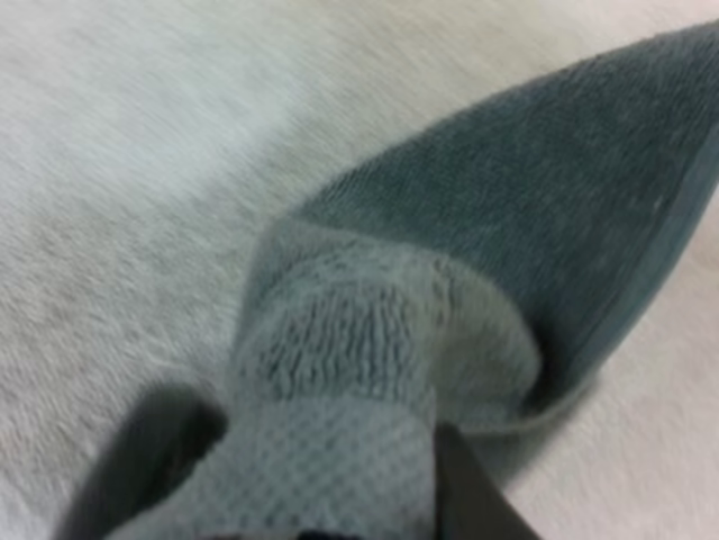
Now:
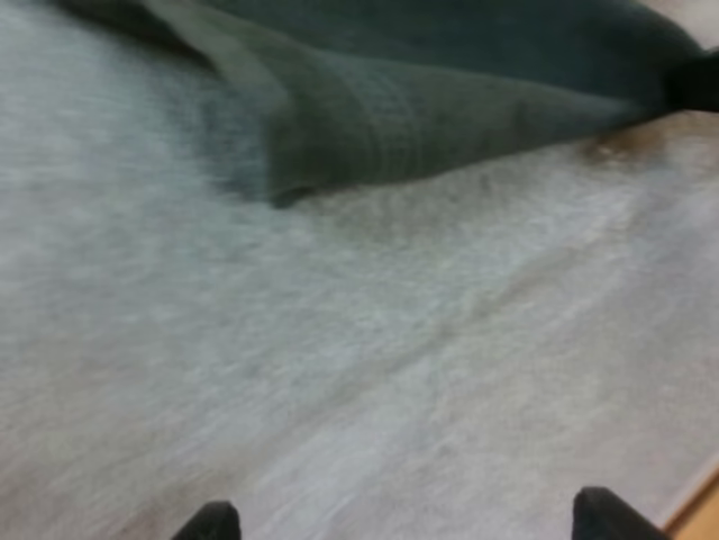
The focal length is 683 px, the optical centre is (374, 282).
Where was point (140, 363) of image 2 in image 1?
out of view
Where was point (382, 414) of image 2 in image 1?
out of view
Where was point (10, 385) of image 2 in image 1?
out of view
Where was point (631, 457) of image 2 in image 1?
out of view
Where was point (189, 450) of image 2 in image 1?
out of view
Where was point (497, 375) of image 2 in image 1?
out of view
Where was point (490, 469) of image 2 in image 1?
out of view
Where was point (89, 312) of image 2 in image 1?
out of view
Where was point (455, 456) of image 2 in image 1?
out of view
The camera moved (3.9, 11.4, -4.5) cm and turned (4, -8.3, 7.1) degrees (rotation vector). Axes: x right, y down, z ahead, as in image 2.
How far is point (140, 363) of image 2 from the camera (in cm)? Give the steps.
Match in image 1: out of view, so can't triangulate
Depth: about 23.8 cm
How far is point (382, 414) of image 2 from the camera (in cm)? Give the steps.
Match in image 1: out of view, so can't triangulate
Depth: about 26.9 cm
